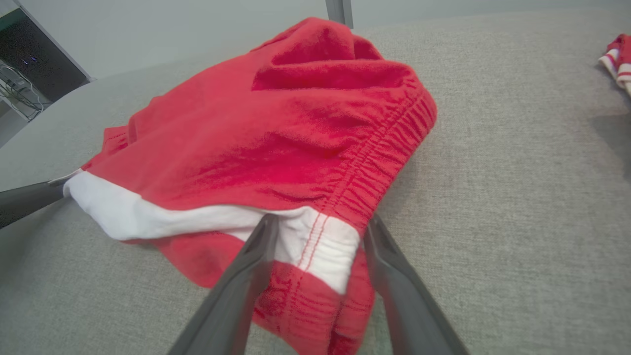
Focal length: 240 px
<question>Estimate depth: the point at (297, 204). A rough figure will do. Tell me briefly.</question>
<answer>I'd estimate 10 cm.</answer>
<question>Need depth of the point at (532, 330) from the camera. A rough figure will do. Tell me briefly.</question>
<answer>The camera is 10 cm from the point at (532, 330).</answer>
<question>what is distance of the point at (511, 327) to the camera
A rough figure will do. Tell me briefly.</question>
<answer>Somewhere near 10 cm.</answer>
<question>Can you tell how far the point at (536, 161) is from the camera? A rough figure will do. Tell me briefly.</question>
<answer>13 cm or so.</answer>
<question>Is the point at (86, 309) more than 35 cm from where the picture was taken?</question>
<answer>No.</answer>
<question>depth from camera for the point at (40, 191)
A rough figure will do. Tell me briefly.</question>
<answer>Close to 20 cm.</answer>
<question>How far apart, point to point, are the point at (532, 330) and the point at (85, 284)? A rough figure will do. Tell me briefly.</question>
<answer>roughly 26 cm</answer>
<question>What's the range from the camera to the point at (85, 284)? A rough figure will do. Tell me briefly.</question>
<answer>I'd say 17 cm.</answer>
